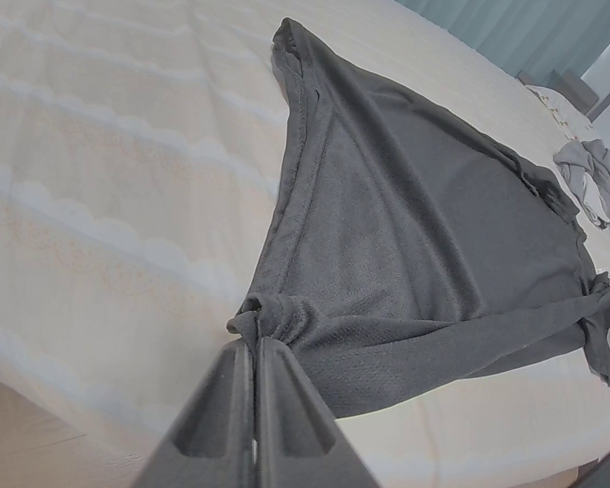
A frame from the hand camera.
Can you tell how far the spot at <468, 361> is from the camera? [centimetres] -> 18.0 centimetres
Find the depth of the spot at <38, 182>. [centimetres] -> 11.8 centimetres
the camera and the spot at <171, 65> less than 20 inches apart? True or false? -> true
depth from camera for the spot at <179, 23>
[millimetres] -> 243 millimetres
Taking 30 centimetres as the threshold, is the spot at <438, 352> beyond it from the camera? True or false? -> false
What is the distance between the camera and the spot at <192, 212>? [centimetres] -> 15.6 centimetres
